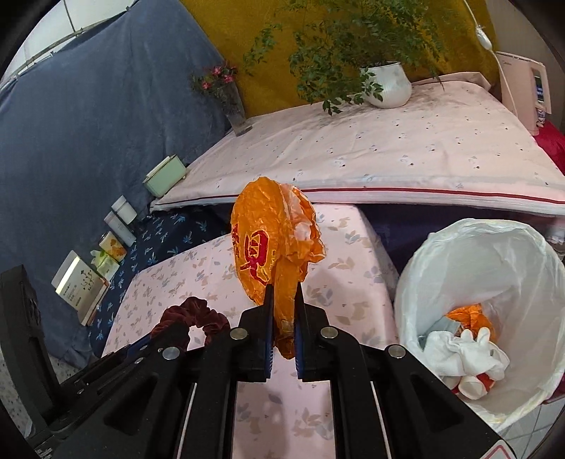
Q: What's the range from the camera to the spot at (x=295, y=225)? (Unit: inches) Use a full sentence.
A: Along the camera's viewing axis, the spot at (x=295, y=225) is 4.9 in out.
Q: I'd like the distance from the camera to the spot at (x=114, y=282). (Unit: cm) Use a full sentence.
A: From where the picture was taken, the spot at (x=114, y=282) is about 66.5 cm away.
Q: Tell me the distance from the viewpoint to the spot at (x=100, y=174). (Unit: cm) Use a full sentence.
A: Seen from the camera, the spot at (x=100, y=174) lies at a depth of 69.6 cm.
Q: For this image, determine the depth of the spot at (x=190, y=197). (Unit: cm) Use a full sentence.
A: From the lens, the spot at (x=190, y=197) is about 64.9 cm away.
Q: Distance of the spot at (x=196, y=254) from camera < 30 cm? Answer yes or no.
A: no
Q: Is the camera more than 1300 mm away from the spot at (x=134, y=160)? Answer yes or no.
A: no
